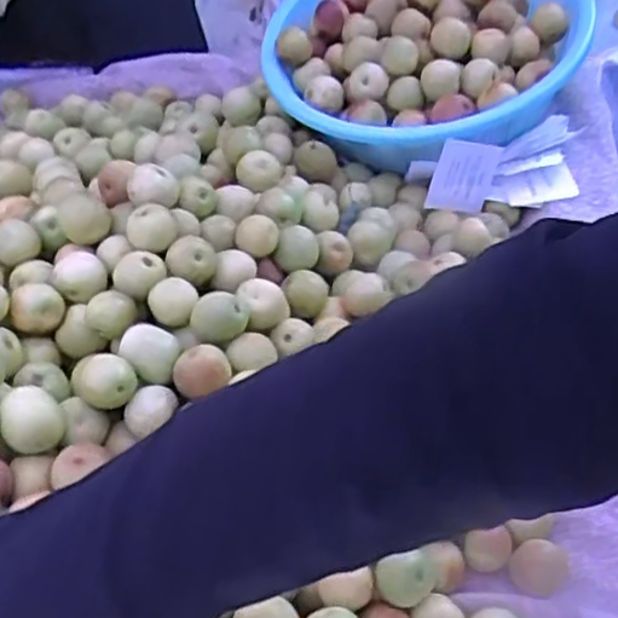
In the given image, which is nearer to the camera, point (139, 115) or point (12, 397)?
point (12, 397)

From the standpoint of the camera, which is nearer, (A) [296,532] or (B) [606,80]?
(A) [296,532]

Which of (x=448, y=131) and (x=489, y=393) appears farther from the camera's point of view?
(x=448, y=131)

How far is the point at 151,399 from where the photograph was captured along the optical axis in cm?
44.5

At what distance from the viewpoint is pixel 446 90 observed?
25.89 inches

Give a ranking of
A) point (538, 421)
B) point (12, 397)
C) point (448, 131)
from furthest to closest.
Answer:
point (448, 131) → point (12, 397) → point (538, 421)

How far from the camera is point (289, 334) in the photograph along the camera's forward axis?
49.0 cm

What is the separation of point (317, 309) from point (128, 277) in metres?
0.127

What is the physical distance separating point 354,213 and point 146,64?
350 mm

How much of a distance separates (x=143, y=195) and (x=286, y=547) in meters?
0.315

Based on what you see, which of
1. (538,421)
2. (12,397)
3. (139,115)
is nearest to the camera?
(538,421)

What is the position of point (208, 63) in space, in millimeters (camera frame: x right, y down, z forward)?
(-101, -248, 828)

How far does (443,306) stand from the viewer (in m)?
0.253

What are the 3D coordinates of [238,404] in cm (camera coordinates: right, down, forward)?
(-2.3, 3.2, 27.3)

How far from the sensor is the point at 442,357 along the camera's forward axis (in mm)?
240

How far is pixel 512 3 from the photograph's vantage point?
74.4 centimetres

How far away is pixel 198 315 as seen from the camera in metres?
0.469

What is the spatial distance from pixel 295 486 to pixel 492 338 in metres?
0.073

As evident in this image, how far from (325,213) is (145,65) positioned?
0.359 meters

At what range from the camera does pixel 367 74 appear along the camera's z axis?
2.161ft

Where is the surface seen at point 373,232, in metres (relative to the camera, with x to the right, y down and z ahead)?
(0.046, -0.055, 0.577)

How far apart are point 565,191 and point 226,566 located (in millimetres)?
486

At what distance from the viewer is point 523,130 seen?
65.8 centimetres
